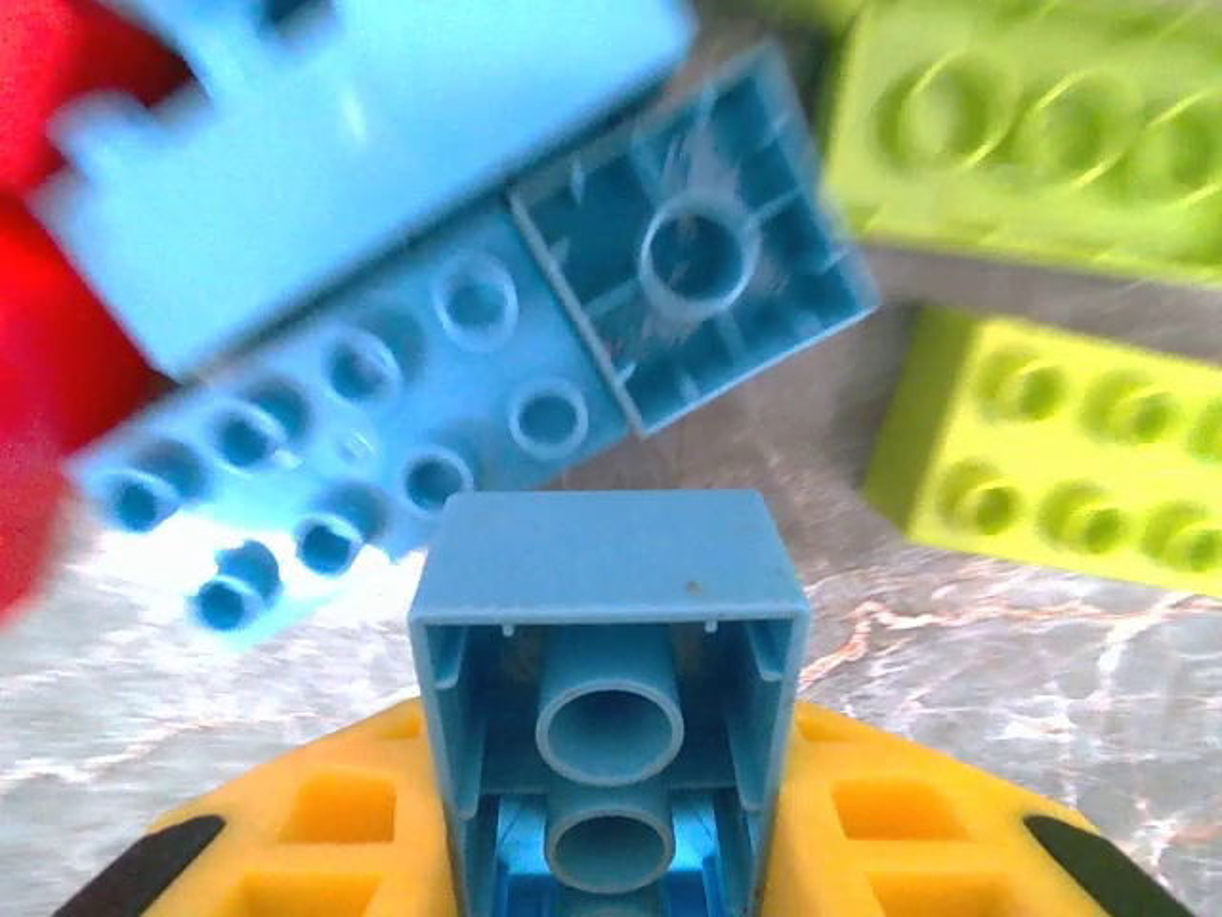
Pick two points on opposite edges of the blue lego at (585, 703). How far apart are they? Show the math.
Physical size ≈ 2.9 cm
Edge pixels: (424, 703), (791, 703)
Size in pixels = 791 − 424 = 367 px
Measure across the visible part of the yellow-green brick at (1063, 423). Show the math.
Physical size ≈ 3.2 cm
Edge pixels: (1038, 562), (1079, 337)
Size in pixels = √((1079 − 1038)² + (562 − 337)²) = 229 px
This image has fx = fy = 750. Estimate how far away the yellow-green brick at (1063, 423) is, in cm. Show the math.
Depth = focal length × physical size ÷ size in pixels = 750 × 3.2 ÷ 229 = 10.5 cm
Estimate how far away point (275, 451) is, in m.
0.09
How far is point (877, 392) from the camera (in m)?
0.12
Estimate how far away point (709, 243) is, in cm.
8.9
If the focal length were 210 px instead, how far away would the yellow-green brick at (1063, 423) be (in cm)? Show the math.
Depth = focal length × physical size ÷ size in pixels = 210 × 3.2 ÷ 229 = 2.9 cm
